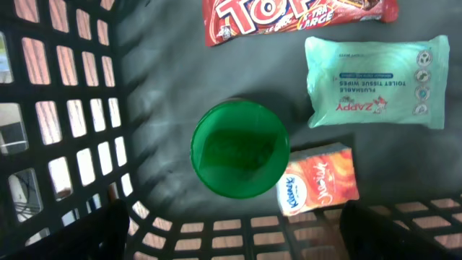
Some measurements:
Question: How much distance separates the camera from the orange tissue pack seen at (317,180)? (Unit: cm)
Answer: Depth: 21.8 cm.

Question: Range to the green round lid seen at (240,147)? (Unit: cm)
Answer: It's roughly 15.6 cm from the lens.

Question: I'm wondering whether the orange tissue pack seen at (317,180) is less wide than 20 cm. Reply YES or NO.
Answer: YES.

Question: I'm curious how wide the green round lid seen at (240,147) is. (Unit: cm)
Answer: 6.6 cm wide.

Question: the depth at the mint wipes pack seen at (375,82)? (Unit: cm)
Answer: The depth is 21.0 cm.

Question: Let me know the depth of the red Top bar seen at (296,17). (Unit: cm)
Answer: Its depth is about 21.1 cm.

